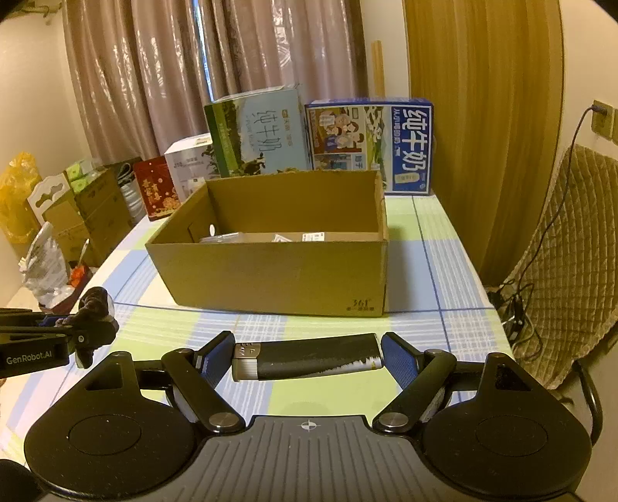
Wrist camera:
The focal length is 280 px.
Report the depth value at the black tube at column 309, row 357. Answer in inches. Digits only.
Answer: 5.2
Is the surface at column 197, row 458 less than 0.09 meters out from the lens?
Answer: Yes
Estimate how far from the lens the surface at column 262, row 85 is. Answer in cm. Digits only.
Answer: 127.3
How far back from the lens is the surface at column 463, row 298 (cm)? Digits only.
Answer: 39.3
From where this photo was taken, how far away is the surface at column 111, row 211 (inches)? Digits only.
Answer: 47.3
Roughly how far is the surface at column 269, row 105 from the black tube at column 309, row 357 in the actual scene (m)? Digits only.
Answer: 0.545
